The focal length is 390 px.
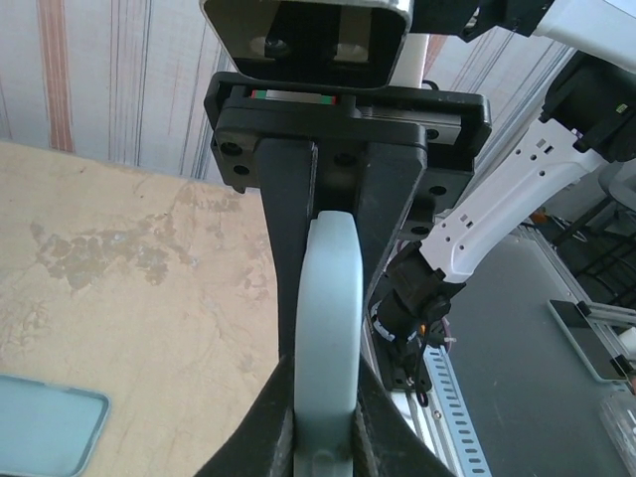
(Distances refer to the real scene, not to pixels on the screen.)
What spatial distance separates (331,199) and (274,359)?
1.201 feet

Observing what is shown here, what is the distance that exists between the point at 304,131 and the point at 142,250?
0.45 meters

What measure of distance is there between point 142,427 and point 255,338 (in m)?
0.15

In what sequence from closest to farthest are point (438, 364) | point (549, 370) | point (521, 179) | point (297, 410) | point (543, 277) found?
point (297, 410), point (521, 179), point (438, 364), point (549, 370), point (543, 277)

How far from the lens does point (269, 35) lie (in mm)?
86

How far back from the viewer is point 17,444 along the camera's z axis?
323 millimetres

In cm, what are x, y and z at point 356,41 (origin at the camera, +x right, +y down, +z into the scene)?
(0.9, -4.3, 8.4)

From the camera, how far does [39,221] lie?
1.582 feet

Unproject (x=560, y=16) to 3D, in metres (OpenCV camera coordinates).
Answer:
(0.174, -0.155, 0.270)

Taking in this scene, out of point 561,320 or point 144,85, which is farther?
point 561,320

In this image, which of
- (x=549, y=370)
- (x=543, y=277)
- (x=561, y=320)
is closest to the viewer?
(x=549, y=370)

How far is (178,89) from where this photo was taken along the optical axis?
60.2 cm

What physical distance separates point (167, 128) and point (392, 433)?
2.205ft

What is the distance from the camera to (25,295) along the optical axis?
413 mm

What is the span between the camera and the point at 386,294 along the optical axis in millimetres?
555

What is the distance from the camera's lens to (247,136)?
0.13m

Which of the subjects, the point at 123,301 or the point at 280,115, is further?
the point at 123,301

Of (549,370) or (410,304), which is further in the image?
(549,370)

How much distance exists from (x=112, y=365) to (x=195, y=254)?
181 millimetres

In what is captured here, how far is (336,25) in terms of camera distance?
7.9 cm

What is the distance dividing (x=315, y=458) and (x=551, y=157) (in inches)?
15.35

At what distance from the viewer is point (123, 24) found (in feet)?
1.74

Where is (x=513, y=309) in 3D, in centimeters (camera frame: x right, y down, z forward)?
(36.9, 13.6, 71.3)
